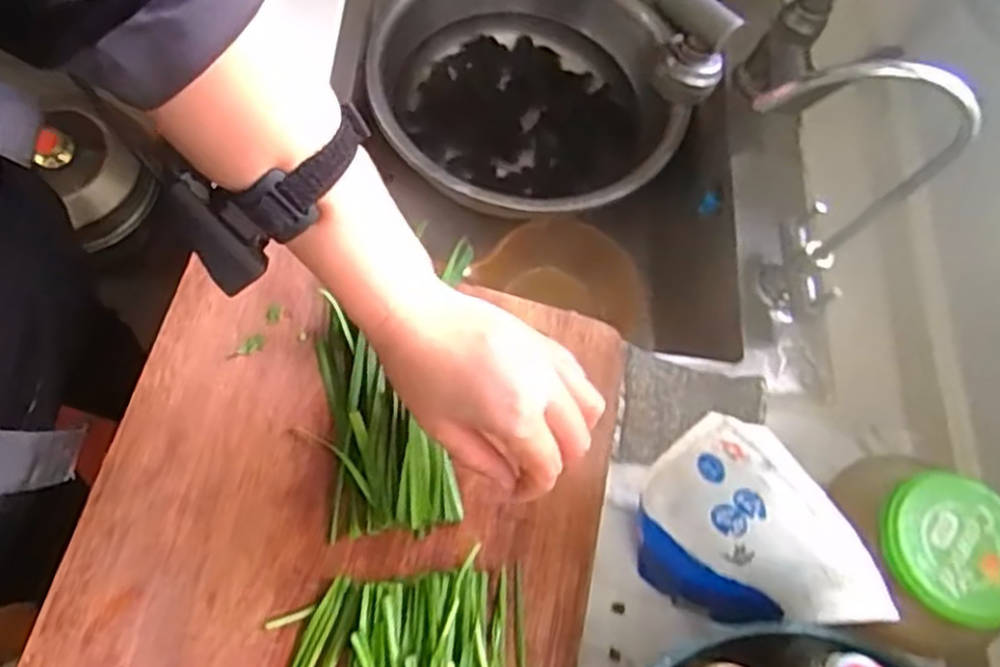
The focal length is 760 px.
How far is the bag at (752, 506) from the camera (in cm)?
47.5
